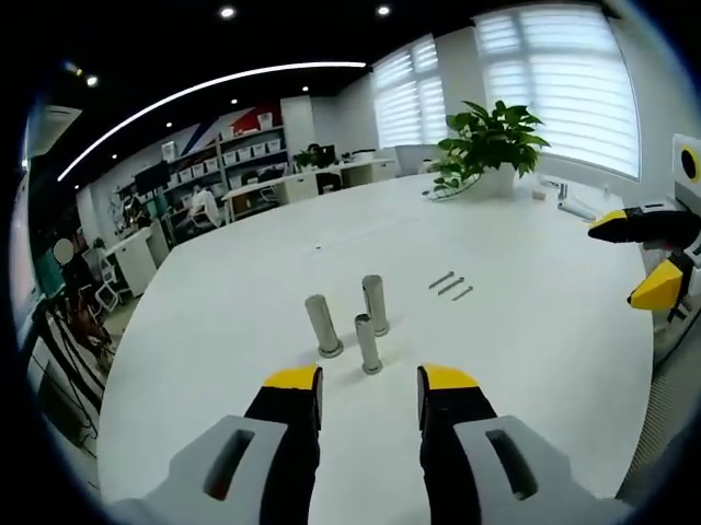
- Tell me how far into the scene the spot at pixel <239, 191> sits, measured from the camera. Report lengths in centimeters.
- 275.7 centimeters
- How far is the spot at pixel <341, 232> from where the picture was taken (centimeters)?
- 54.1 centimeters
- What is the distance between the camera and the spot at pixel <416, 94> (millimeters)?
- 2795 millimeters
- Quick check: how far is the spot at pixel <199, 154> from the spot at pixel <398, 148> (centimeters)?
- 460.9 centimeters
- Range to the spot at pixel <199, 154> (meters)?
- 3.641 meters
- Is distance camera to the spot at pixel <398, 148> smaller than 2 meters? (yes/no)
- Yes
